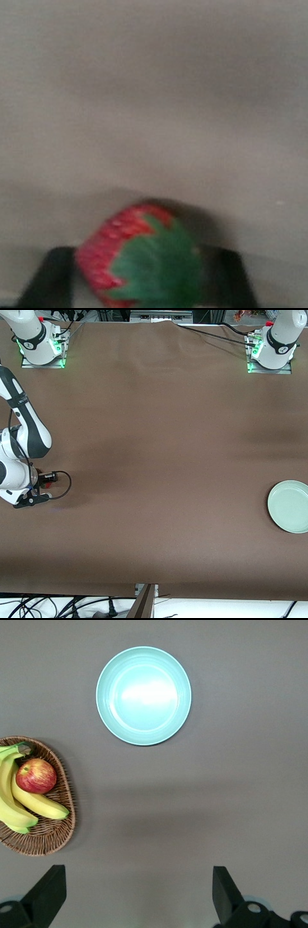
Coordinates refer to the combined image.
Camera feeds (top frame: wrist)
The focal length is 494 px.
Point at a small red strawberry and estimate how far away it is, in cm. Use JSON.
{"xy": [131, 260], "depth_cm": 12.7}
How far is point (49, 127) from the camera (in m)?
0.139
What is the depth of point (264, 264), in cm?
15.0
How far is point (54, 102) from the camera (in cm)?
13.7
